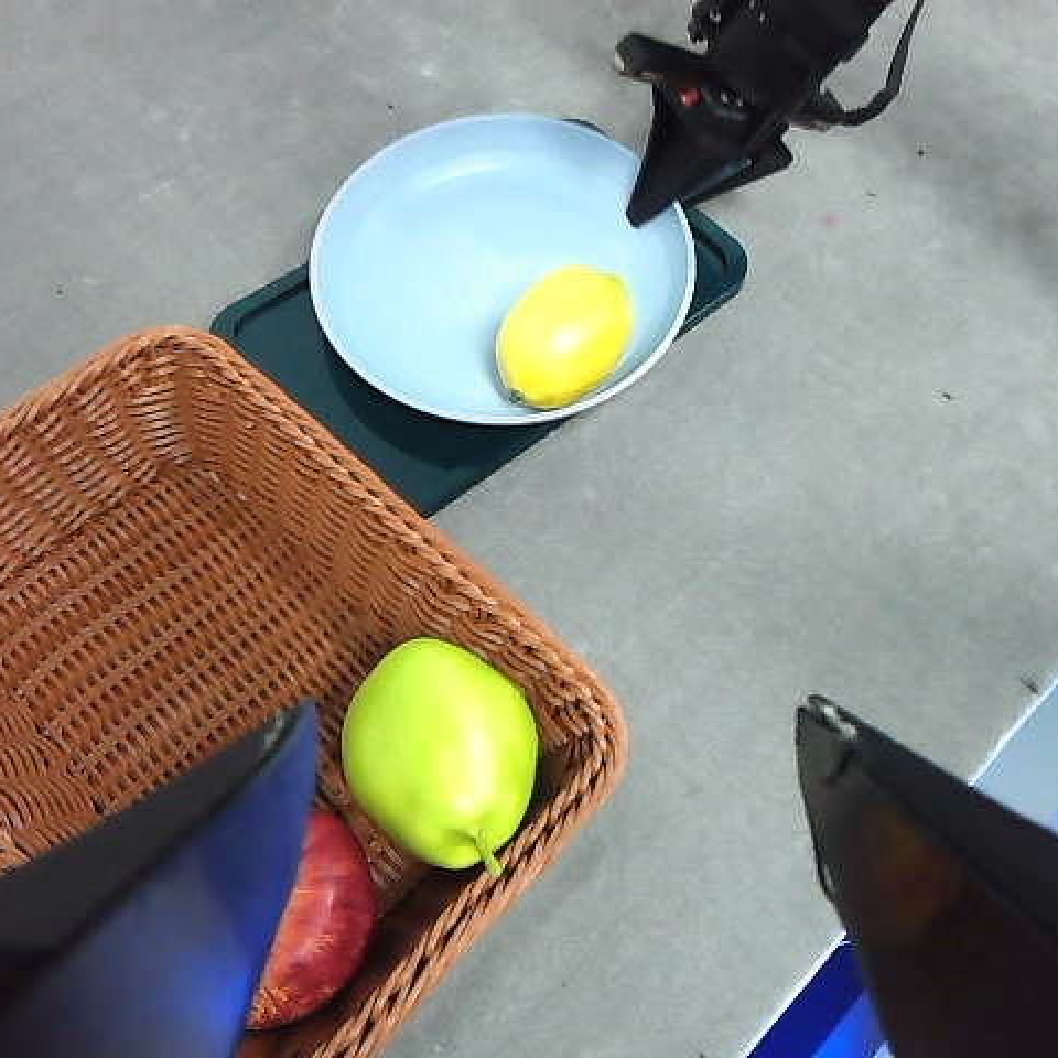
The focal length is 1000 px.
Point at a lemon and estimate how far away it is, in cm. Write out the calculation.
Location: (567, 333)
Opposite edges: (510, 390), (621, 280)
Span in the image = √((621 - 510)² + (390 - 280)²) = 156 px
True span ≈ 7.7 cm
Depth = focal length × true span / span in the image = 1000 × 7.7 / 156 = 49.4 cm
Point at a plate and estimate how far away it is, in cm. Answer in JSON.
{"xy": [433, 243], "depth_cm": 56.5}
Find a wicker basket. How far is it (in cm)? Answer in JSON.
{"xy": [82, 530], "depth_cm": 46.1}
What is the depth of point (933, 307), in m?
0.573
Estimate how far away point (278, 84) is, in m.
0.631
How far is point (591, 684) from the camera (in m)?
0.386
